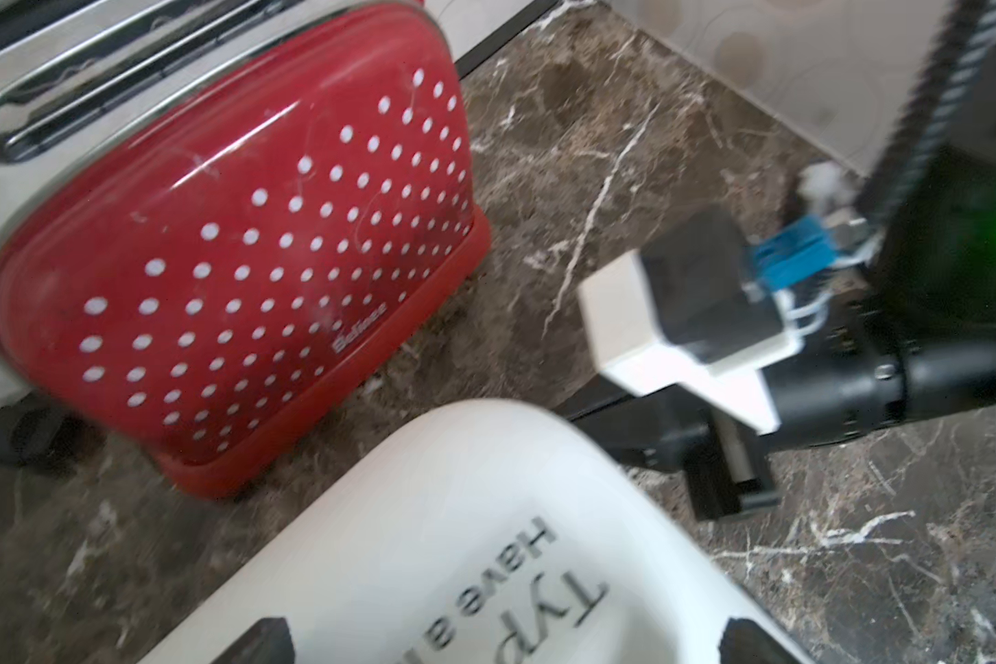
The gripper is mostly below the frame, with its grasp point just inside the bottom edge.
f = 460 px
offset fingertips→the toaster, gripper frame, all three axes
Left by 0.127 meters, up by 0.071 meters, forward by 0.119 meters
